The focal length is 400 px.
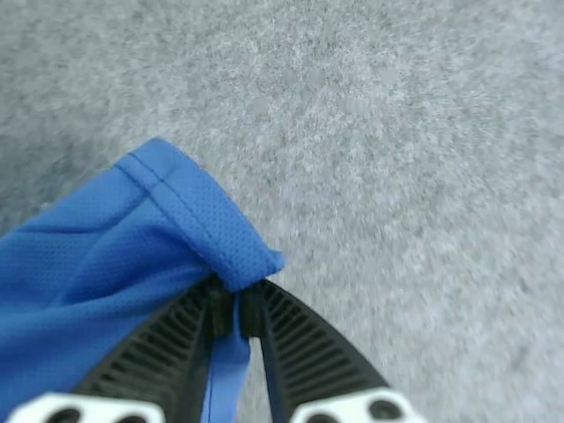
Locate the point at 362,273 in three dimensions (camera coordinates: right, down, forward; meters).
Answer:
(0.049, 0.038, 0.228)

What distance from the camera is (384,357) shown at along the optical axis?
22.8 cm

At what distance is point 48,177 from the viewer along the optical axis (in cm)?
22.2

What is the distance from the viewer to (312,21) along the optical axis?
0.23 m

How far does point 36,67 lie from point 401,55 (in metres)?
0.20

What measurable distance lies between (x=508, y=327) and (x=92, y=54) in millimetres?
282

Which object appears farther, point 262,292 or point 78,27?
point 78,27

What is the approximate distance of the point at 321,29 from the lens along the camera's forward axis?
0.23 meters

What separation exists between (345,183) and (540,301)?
13.2cm

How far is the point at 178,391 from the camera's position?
8.3cm

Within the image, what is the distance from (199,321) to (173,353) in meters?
0.01

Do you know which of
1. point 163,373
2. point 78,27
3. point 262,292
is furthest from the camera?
point 78,27

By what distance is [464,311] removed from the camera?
0.753 feet

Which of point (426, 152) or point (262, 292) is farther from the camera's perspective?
point (426, 152)

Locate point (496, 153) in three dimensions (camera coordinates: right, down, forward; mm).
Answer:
(127, -31, 231)

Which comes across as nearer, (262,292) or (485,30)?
(262,292)

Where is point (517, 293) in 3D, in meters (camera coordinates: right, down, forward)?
(0.139, 0.050, 0.231)

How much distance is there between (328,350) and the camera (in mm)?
94

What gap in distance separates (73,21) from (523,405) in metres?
0.34

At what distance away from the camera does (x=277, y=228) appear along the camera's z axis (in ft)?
0.74

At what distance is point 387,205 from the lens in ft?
0.75

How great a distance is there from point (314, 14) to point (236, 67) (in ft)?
0.18

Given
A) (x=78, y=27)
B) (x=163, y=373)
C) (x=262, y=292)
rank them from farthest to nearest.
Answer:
(x=78, y=27)
(x=262, y=292)
(x=163, y=373)
